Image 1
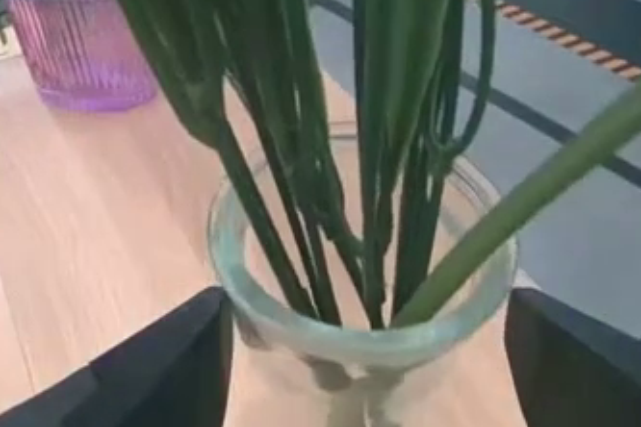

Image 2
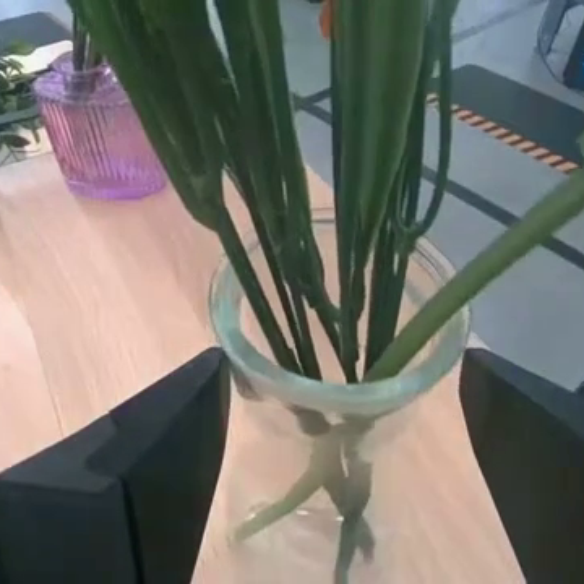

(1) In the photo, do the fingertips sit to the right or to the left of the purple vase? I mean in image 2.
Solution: right
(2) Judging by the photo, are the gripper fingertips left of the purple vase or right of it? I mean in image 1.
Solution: right
